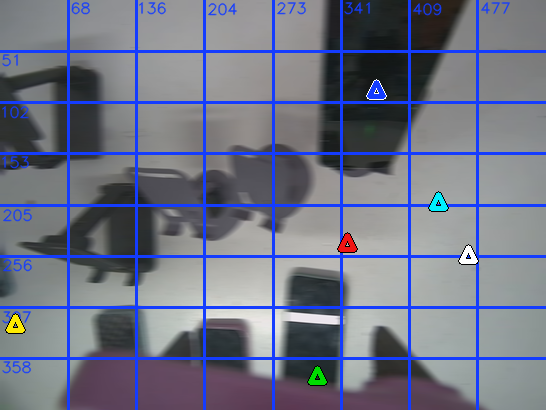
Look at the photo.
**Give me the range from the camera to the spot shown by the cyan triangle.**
25.7cm

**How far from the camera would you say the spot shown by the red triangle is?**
27.4cm

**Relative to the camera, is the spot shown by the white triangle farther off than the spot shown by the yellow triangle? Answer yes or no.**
no

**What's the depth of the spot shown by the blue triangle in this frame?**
15.2cm

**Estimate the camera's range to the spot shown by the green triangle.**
27.1cm

